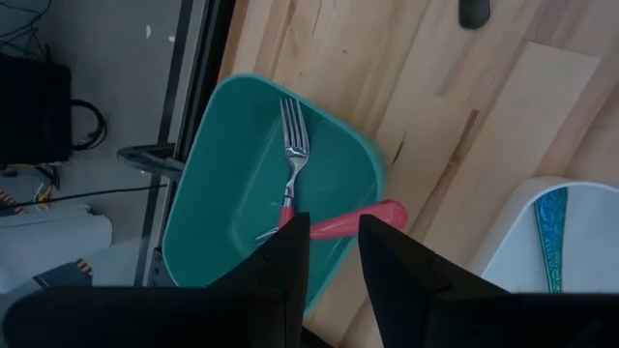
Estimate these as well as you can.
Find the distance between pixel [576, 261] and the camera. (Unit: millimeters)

Around 207 mm.

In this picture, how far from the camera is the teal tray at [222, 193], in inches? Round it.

Around 12 in.

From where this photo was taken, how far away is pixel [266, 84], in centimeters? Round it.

22 cm from the camera.

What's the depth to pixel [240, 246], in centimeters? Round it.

It's about 33 cm away.

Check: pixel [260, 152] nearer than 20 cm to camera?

no

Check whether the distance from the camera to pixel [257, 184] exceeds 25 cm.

yes

